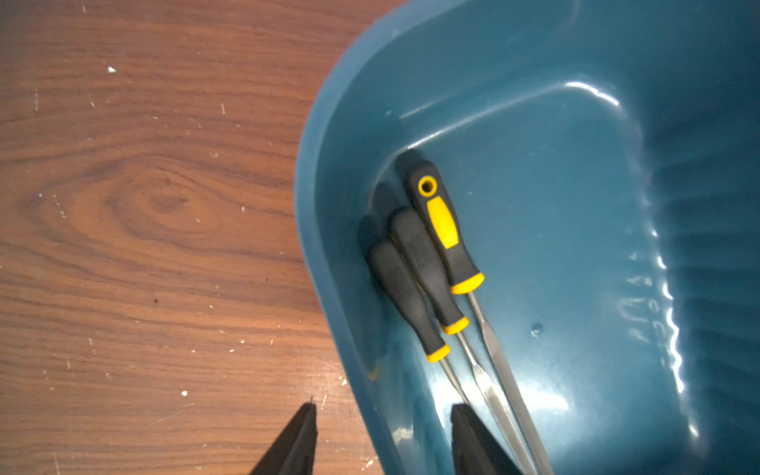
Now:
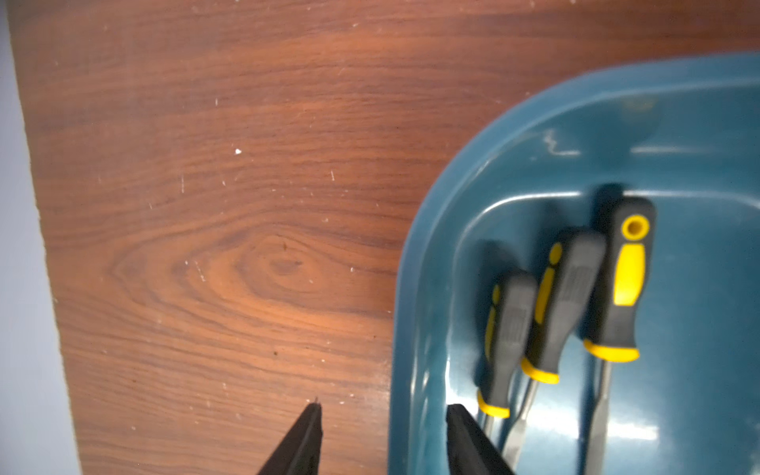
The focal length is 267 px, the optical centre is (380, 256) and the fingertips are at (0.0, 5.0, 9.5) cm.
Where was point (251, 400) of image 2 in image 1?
[126, 356]
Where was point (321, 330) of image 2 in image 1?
[209, 273]
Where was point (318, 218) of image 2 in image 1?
[206, 152]
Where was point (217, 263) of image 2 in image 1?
[82, 197]
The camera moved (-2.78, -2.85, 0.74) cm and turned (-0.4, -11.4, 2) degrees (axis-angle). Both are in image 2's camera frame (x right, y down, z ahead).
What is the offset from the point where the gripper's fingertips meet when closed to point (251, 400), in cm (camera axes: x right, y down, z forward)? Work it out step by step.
In image 1: (126, 356)
Lens distortion: small
Corrected for the turn = (126, 356) rotated by (0.4, 11.4, -2) degrees = (215, 346)
Disparity in y = 346 - 400 = -54 px
Pixels from centre = 346 - 256 = 90 px
Depth = (focal length * move down - pixels from centre * move ahead) / disparity = (267 * (-2.85) - 90 * 0.74) / (-54) = (-760.95 - 66.6) / (-54) = -827.55 / (-54) = 15.3 cm
Right of the camera ~ -7.4 cm
Down from the camera ~ 7.7 cm
Offset = (right, down, depth) - fingertips = (-7.4, 7.7, 15.3) - (0.0, 5.0, 9.5) = (-7.4, 2.7, 5.8) cm
Between the fingers? no
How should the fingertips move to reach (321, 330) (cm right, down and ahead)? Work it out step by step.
In image 1: (209, 273)
Lens distortion: small
Corrected for the turn = (209, 273) rotated by (0.4, 11.4, -2) degrees = (277, 274)
Disparity in y = 274 - 330 = -56 px
Pixels from centre = 274 - 256 = 18 px
Depth = (focal length * move down - pixels from centre * move ahead) / disparity = (267 * (-2.85) - 18 * 0.74) / (-56) = (-760.95 - 13.32) / (-56) = -774.27 / (-56) = 13.8 cm
Right of the camera ~ -3.0 cm
Down from the camera ~ 3.5 cm
Offset = (right, down, depth) - fingertips = (-3.0, 3.5, 13.8) - (0.0, 5.0, 9.5) = (-3.0, -1.5, 4.3) cm
Between the fingers? no
